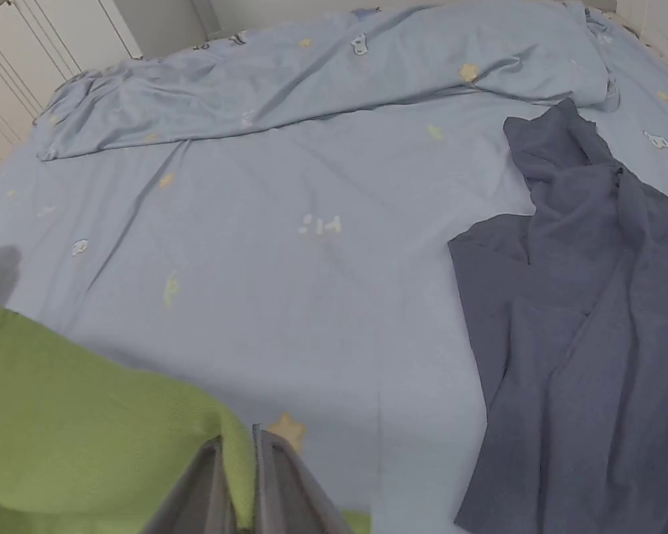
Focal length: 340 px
Say which is nearer to the lens: the spot at pixel column 433, row 458 or the spot at pixel column 40, row 24. Tell me briefly.
The spot at pixel column 433, row 458 is nearer.
Give the depth of the spot at pixel column 53, row 44 relative to the camera. A rough figure will do. Tell me briefly.
89cm from the camera.
The spot at pixel column 75, row 24 or the spot at pixel column 545, row 184: which one is farther away from the camera? Tell me briefly.
the spot at pixel column 75, row 24
Say which is nearer to the lens: the spot at pixel column 402, row 186 or the spot at pixel column 362, row 32. Tell me briefly.
The spot at pixel column 402, row 186 is nearer.
